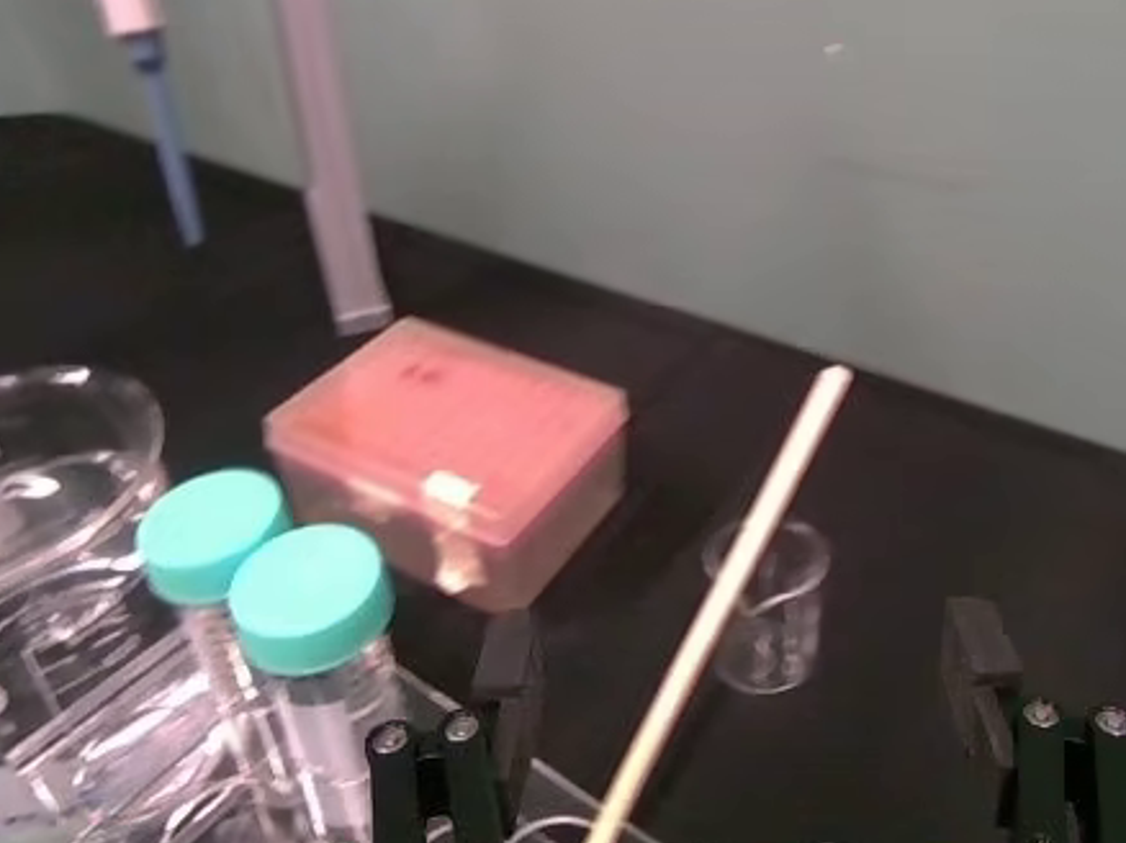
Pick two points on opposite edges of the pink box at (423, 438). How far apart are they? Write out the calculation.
Actual span ≈ 12.8 cm
Opposite edges: (310, 385), (598, 522)
Span in the image = √((598 − 310)² + (522 − 385)²) = 319 px
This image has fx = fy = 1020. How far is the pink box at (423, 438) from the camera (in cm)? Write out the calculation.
Depth = focal length × actual span ÷ span in the image = 1020 × 12.8 ÷ 319 = 40.9 cm
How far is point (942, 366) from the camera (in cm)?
82.0
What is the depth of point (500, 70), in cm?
91.0
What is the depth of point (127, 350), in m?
0.52
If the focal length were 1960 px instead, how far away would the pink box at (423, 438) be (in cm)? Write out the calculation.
Depth = focal length × actual span ÷ span in the image = 1960 × 12.8 ÷ 319 = 78.6 cm
